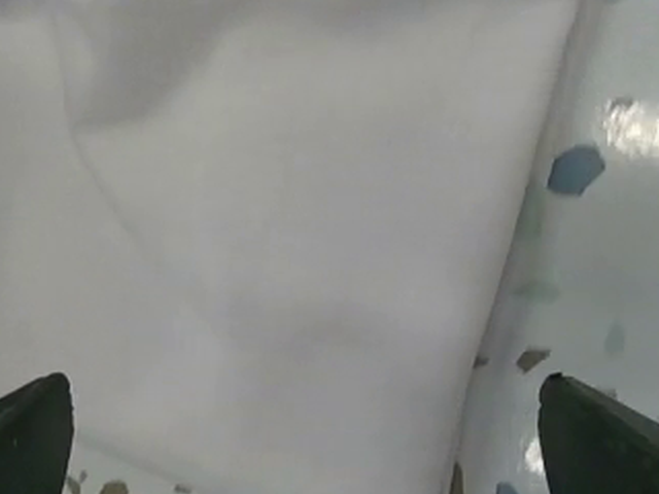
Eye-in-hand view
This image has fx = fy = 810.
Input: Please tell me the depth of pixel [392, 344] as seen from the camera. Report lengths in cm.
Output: 24.1 centimetres
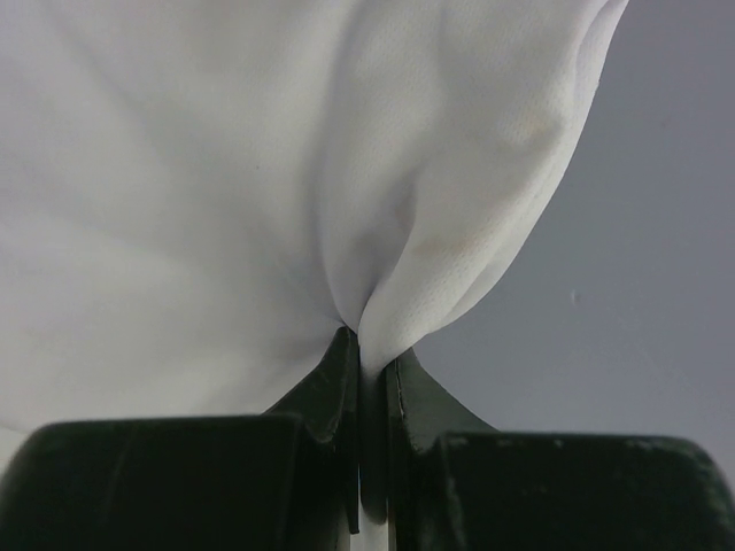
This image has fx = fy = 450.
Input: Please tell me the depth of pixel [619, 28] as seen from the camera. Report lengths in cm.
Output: 25.2 centimetres
